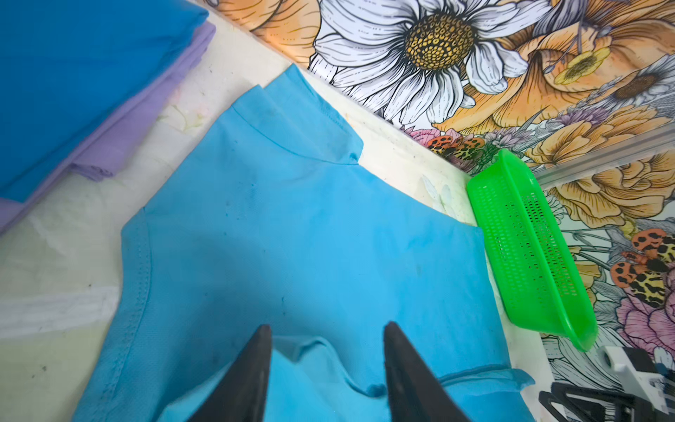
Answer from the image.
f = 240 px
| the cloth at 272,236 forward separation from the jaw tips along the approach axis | 12.7 centimetres. |
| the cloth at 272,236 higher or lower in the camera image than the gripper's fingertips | Higher. |
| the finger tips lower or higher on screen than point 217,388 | Higher. |
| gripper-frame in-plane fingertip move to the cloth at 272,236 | 5.1 centimetres left, 3.9 centimetres down. |
